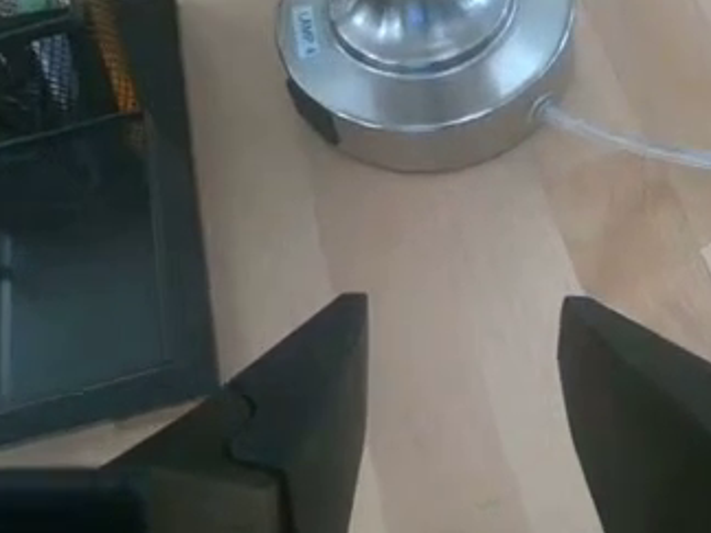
What's the depth to the spot at pixel [174, 409], in cm? 27.8
Which is the closer of the two, the spot at pixel [240, 332] or the spot at pixel [231, 433]? spot at pixel [231, 433]
depth from camera for the spot at pixel [409, 172]
Use cm. 29.7
